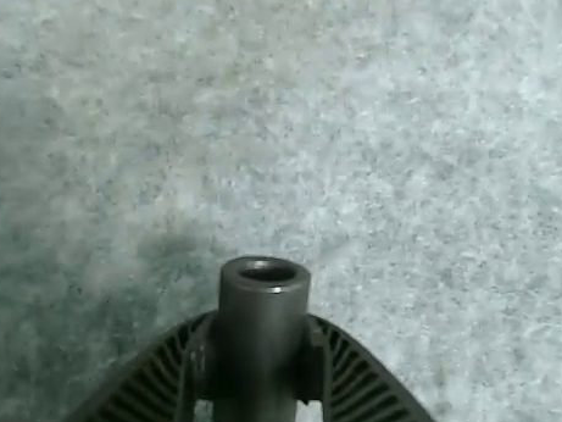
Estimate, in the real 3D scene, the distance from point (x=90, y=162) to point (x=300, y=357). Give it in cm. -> about 9.9 cm
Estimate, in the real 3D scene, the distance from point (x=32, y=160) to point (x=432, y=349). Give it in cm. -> about 13.7 cm
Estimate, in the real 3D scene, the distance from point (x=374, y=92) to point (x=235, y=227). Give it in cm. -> about 7.0 cm
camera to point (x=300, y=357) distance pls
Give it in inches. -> about 4.7 in
